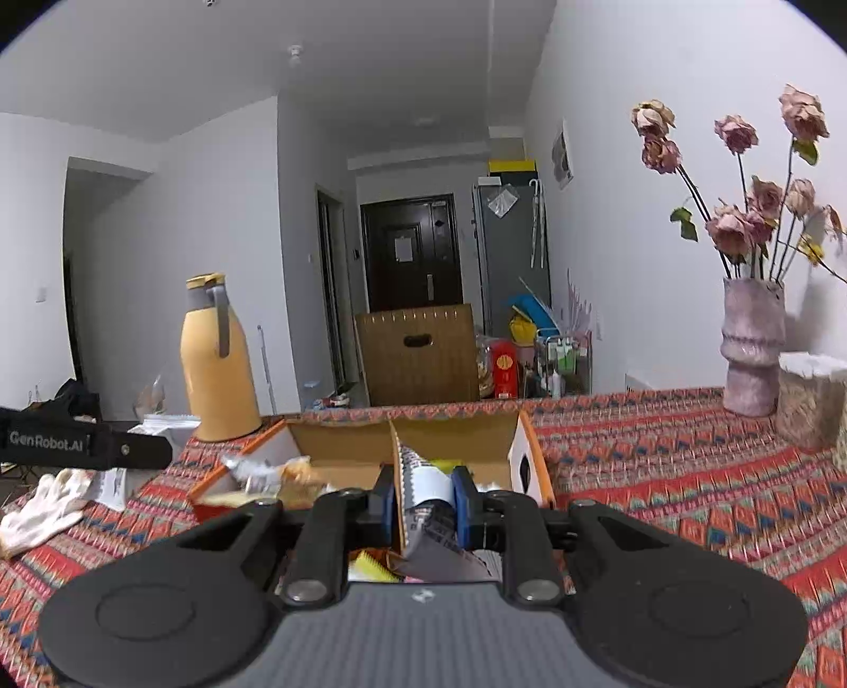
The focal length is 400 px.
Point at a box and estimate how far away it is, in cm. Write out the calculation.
Location: (419, 354)
Edge pixels: (362, 360), (476, 352)
Size in the image = √((476 − 362)² + (360 − 352)²) = 114 px
True size ≈ 37.4 cm
Depth = focal length × true size ÷ size in the image = 400 × 37.4 ÷ 114 = 131.2 cm
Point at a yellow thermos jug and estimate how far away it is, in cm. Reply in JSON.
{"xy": [213, 347], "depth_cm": 62.6}
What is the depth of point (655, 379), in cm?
121.4
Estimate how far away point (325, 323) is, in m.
3.570
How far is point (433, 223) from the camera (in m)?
4.597
